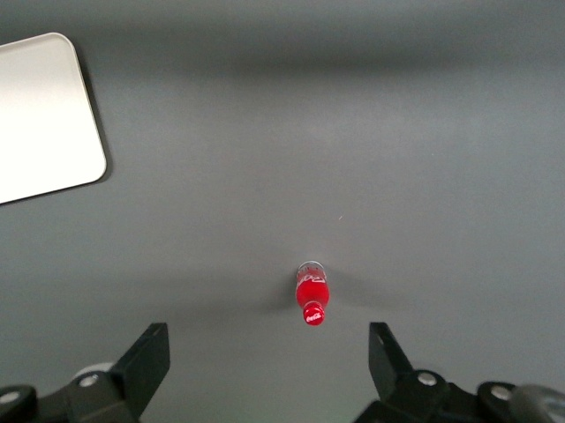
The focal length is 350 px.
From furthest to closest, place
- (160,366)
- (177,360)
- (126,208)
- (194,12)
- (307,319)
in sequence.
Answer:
1. (177,360)
2. (126,208)
3. (194,12)
4. (307,319)
5. (160,366)

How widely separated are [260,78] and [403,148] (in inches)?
10.53

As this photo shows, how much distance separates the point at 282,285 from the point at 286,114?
304 millimetres

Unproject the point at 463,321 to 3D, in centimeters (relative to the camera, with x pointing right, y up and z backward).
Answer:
(32.3, -20.7, -64.8)

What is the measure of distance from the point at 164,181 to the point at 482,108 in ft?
1.804

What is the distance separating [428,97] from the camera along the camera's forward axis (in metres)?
0.582

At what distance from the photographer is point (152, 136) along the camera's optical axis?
598 mm

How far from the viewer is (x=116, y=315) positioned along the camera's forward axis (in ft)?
2.142

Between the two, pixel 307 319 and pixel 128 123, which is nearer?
pixel 307 319

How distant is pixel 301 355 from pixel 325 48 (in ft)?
1.795

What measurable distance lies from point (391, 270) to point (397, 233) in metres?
0.069

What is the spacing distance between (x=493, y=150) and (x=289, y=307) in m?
0.447

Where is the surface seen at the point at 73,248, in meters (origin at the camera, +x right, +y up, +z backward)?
(-0.384, -0.072, -0.632)

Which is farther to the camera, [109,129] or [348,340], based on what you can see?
[348,340]

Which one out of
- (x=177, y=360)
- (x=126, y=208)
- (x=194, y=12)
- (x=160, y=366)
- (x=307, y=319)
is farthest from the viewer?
(x=177, y=360)

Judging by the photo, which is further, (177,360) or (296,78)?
(177,360)

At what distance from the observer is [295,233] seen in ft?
2.044

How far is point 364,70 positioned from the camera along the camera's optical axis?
1.900ft

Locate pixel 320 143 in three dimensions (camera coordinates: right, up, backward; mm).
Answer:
(56, 113, -599)

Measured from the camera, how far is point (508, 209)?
0.610 m

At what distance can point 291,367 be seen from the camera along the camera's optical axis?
66.4cm

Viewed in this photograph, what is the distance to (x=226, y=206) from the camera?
2.023ft

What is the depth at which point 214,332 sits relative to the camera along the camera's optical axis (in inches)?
25.73
